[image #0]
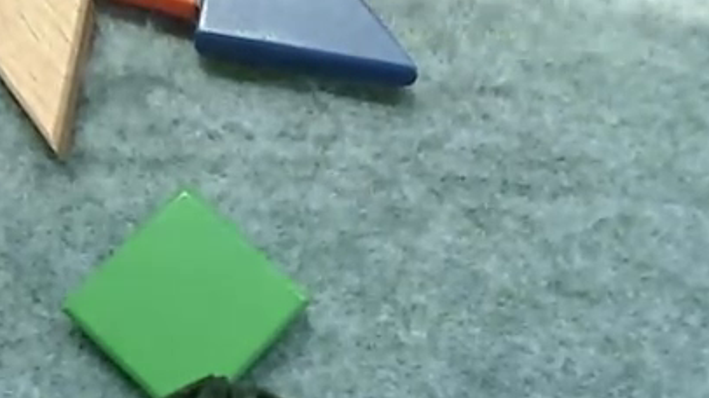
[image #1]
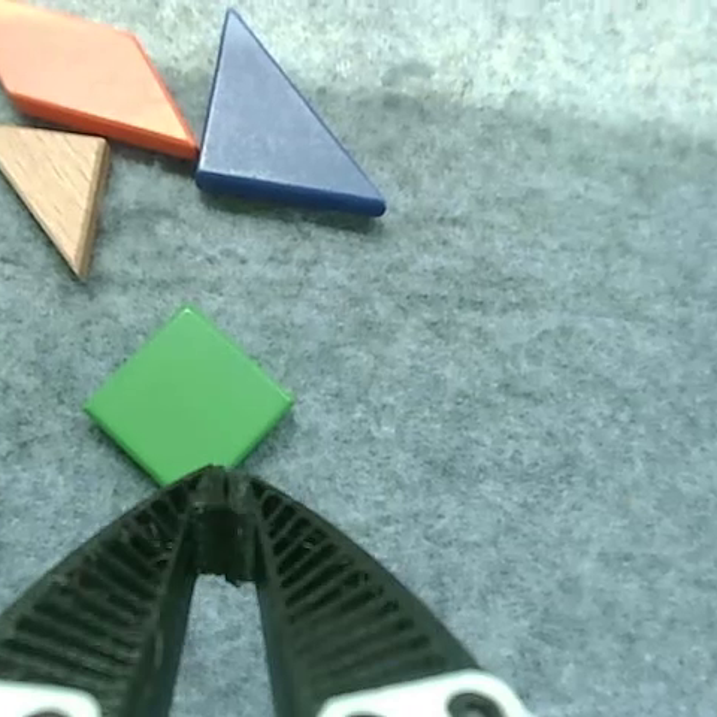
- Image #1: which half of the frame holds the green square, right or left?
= left
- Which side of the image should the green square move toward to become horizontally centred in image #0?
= right
